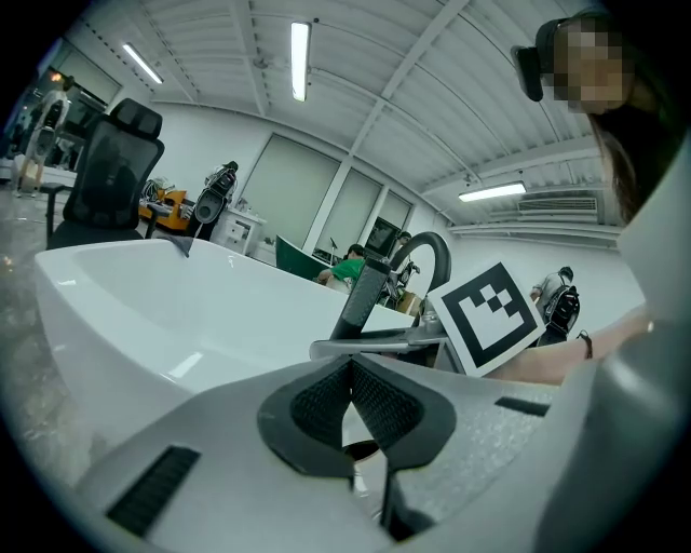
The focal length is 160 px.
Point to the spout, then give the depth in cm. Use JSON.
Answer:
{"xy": [438, 254], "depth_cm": 22.4}

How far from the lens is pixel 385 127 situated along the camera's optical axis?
6.626 ft

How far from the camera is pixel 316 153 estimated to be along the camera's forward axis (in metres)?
2.869

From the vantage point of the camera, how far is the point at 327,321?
0.876 metres

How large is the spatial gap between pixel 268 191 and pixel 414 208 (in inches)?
124.33

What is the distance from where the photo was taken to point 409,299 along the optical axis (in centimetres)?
254.3

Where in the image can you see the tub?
[163,302]

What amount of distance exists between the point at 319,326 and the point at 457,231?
415.0 cm

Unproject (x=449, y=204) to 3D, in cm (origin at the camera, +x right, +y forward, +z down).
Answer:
(235.9, 324.9, -165.8)

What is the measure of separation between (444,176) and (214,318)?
3679mm

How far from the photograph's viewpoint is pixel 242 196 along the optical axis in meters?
2.700

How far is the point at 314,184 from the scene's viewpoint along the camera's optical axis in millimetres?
2994

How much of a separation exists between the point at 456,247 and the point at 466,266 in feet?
2.192

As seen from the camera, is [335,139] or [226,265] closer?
[226,265]

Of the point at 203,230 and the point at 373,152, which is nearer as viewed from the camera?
the point at 203,230

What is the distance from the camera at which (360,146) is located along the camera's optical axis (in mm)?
2713

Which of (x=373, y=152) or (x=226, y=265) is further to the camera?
(x=373, y=152)

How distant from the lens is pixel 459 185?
2.465 metres

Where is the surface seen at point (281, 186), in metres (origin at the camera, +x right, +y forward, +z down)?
(-1.307, 2.857, -1.775)
